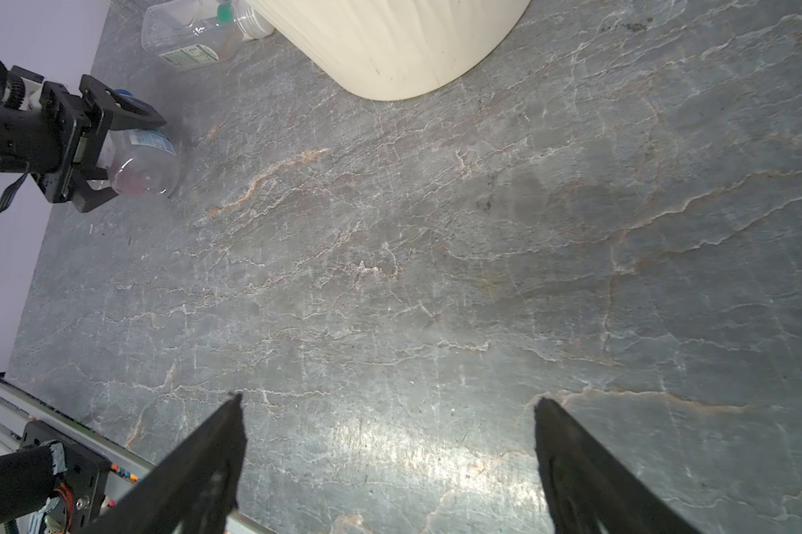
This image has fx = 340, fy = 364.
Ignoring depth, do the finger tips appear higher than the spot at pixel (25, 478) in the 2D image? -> yes
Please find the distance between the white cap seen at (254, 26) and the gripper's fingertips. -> about 41.3 cm
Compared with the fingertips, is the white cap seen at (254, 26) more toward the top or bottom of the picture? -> top
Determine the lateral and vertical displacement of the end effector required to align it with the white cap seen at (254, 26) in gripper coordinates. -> left 14.6 cm, up 10.6 cm
